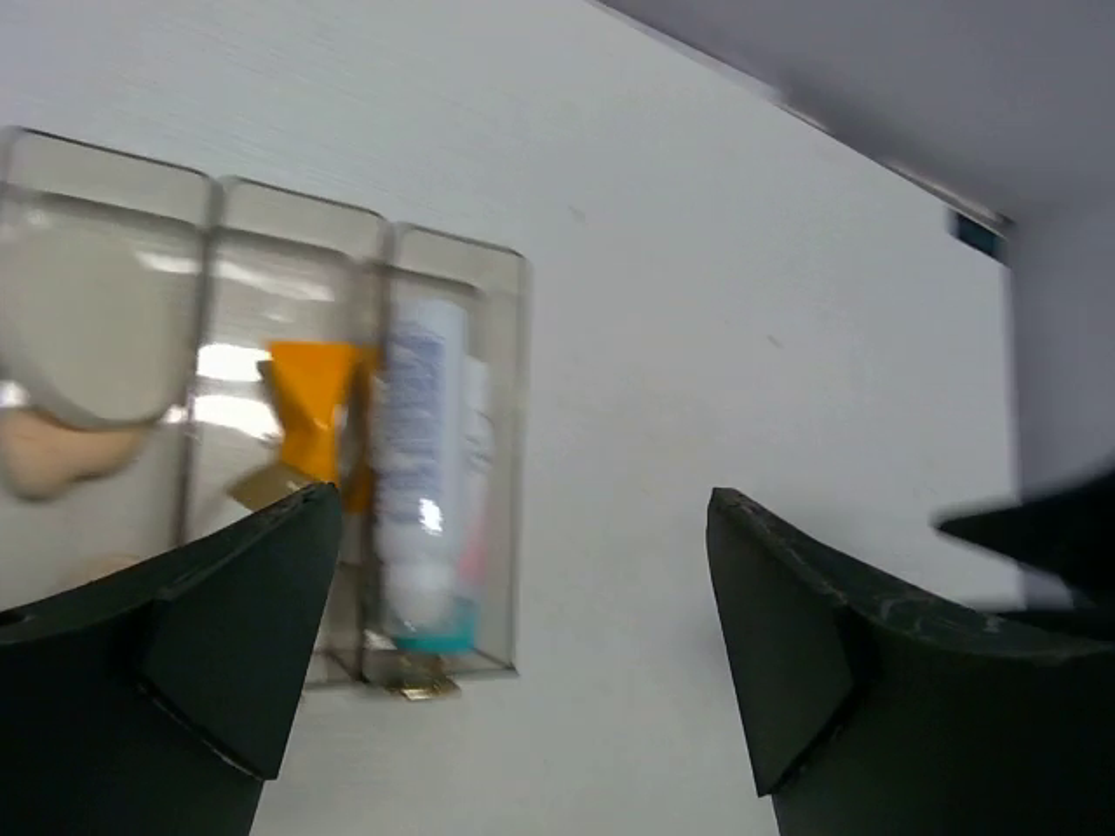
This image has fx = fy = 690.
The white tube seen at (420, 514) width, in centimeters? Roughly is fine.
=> The white tube seen at (420, 514): about 4 centimeters.
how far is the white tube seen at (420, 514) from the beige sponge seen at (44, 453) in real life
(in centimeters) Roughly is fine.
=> Roughly 16 centimeters.
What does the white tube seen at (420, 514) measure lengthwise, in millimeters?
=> Around 157 millimeters long.
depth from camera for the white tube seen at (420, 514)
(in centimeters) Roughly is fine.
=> Around 31 centimeters.
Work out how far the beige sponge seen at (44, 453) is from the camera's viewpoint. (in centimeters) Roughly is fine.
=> The depth is 28 centimeters.
